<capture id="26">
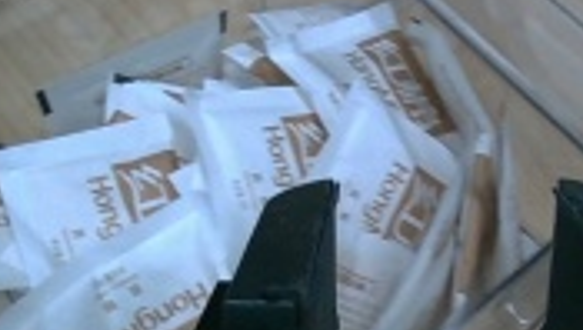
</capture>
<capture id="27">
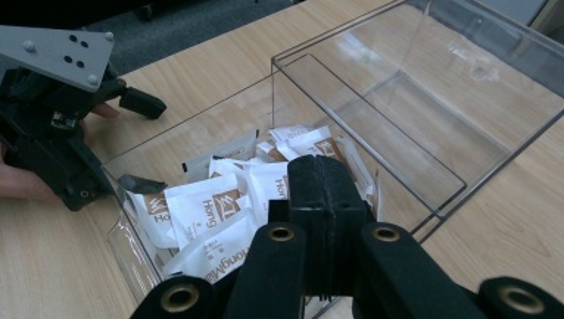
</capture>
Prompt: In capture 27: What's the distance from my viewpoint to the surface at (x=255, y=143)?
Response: about 269 mm

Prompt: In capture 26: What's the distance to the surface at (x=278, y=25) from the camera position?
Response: about 255 mm

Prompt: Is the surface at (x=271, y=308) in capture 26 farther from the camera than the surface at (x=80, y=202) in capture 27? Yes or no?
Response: no

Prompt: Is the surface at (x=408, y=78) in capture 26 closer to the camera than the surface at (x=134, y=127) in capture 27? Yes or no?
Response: yes

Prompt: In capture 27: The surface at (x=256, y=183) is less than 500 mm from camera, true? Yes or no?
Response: yes

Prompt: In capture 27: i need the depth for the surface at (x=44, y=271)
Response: about 255 mm

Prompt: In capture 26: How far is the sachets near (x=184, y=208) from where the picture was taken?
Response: about 198 mm

